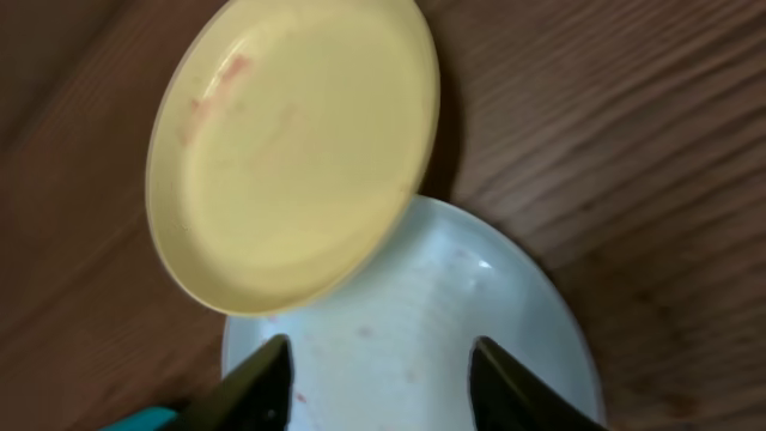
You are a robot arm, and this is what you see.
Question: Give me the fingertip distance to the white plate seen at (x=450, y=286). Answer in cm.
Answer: 9.1

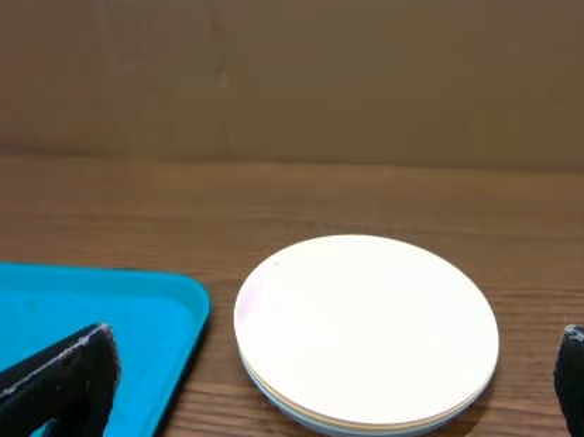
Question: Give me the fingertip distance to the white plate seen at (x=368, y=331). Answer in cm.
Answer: 23.9

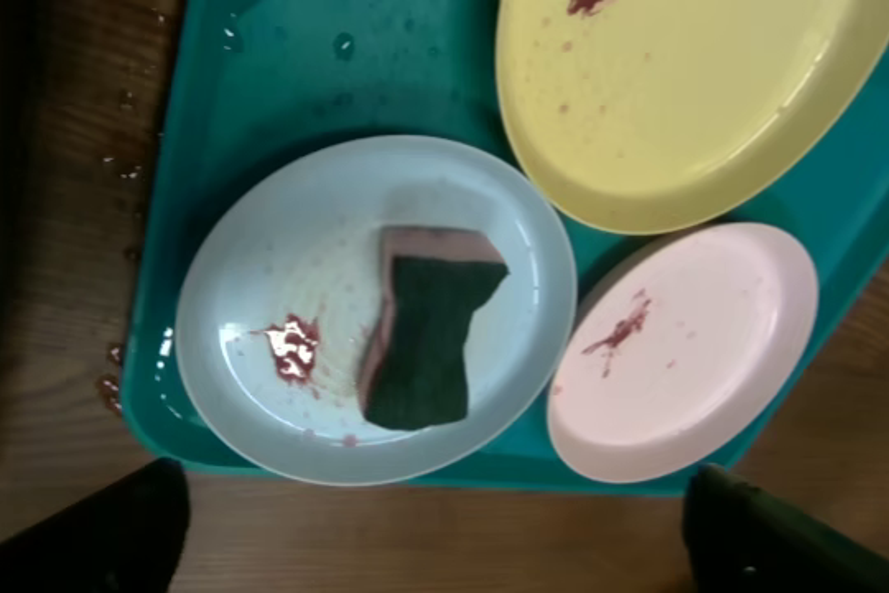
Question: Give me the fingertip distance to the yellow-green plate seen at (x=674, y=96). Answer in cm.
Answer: 22.7

